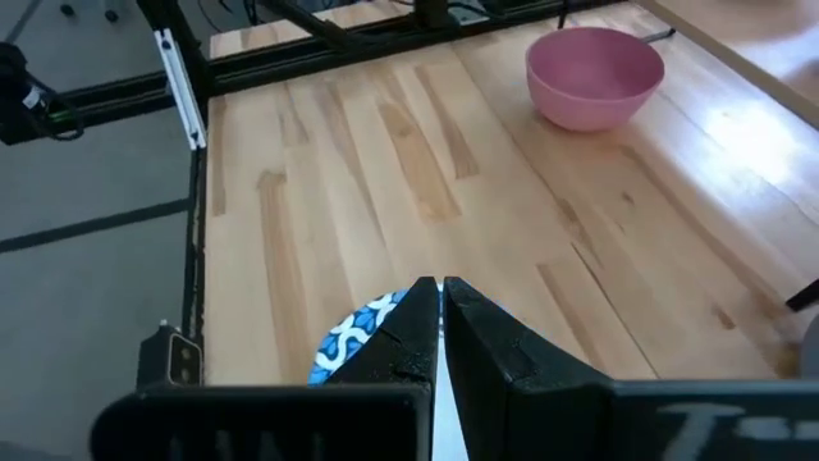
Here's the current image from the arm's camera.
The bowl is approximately 0.145 m in width.
